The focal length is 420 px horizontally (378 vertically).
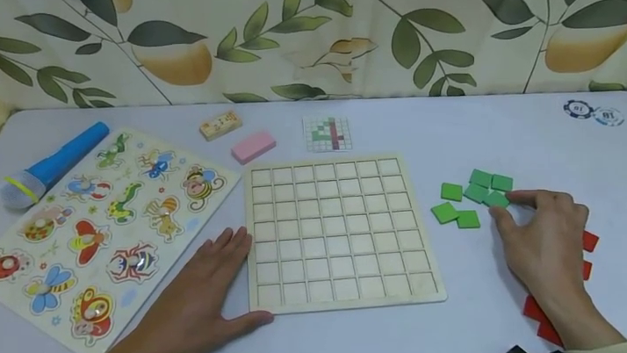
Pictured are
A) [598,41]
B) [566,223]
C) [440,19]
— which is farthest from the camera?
[598,41]

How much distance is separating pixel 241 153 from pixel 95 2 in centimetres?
27.8

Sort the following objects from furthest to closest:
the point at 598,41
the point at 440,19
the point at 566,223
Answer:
the point at 598,41, the point at 440,19, the point at 566,223

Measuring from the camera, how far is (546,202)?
0.50m

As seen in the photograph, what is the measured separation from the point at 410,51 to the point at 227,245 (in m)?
0.38

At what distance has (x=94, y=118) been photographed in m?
0.64

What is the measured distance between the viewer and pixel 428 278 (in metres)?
0.50

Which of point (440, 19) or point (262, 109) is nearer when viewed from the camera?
point (440, 19)

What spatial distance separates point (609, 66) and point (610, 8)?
125mm

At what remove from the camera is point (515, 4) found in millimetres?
524

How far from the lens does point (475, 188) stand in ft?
1.89

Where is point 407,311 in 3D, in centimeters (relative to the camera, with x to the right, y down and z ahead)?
(10.2, 16.4, 48.0)

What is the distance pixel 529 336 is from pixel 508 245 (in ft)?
0.34

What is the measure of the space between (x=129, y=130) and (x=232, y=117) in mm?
161

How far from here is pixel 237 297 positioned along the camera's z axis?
489 millimetres

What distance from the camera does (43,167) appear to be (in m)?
0.56

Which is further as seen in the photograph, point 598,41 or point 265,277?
point 598,41

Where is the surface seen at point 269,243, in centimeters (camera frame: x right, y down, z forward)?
(-5.6, 9.3, 52.4)

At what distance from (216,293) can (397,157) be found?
0.32 m

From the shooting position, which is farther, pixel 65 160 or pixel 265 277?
pixel 65 160

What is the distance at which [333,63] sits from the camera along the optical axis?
59.2cm

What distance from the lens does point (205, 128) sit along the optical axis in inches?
24.17

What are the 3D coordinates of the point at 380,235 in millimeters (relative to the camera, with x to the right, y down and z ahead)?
(81, 81, 535)
